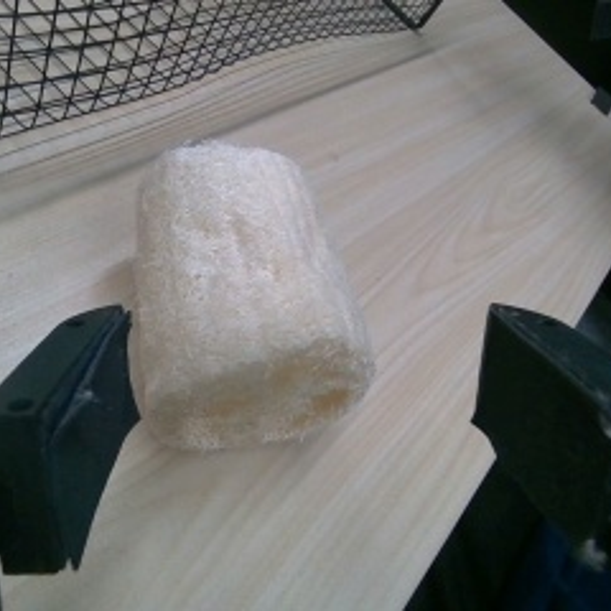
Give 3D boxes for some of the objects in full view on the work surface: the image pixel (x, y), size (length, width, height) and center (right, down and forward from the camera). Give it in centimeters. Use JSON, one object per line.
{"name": "beige loofah sponge", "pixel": [248, 329], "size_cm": [7.7, 5.6, 6.6], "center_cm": [-2.4, -0.2, 16.4]}

